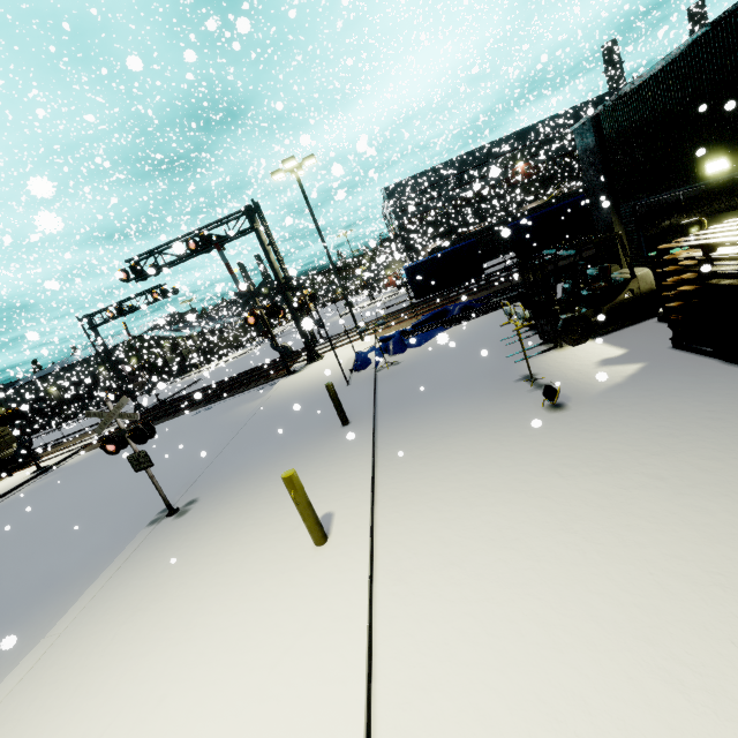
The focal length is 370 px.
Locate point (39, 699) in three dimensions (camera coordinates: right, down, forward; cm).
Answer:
(-399, 400, 447)

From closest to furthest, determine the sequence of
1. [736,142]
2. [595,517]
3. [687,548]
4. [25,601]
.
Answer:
1. [687,548]
2. [595,517]
3. [736,142]
4. [25,601]

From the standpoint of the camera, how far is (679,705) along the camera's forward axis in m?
2.44

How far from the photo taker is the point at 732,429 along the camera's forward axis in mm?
4531

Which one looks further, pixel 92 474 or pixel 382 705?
pixel 92 474

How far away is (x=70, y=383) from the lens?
56.9 meters

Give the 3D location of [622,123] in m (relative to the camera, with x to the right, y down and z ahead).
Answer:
(6.31, -6.11, 9.20)

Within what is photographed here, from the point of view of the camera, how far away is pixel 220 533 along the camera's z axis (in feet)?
21.6

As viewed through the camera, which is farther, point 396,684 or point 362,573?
point 362,573

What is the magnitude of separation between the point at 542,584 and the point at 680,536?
1.37 meters

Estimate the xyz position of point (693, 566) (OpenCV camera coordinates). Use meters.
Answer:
(2.82, 1.72, 3.20)

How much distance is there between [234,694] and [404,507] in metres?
2.89

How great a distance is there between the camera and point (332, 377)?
50.0 ft

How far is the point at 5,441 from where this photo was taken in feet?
85.5

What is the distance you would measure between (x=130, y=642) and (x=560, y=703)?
5092mm

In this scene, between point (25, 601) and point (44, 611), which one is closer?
point (44, 611)

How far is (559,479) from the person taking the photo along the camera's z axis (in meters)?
4.85

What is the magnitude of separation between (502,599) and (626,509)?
1.73 m

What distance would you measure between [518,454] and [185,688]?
5010 millimetres

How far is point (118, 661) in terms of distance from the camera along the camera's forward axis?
457 cm

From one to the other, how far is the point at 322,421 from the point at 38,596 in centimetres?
693

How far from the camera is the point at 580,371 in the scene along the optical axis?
24.7ft

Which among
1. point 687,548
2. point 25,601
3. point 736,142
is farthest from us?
point 25,601
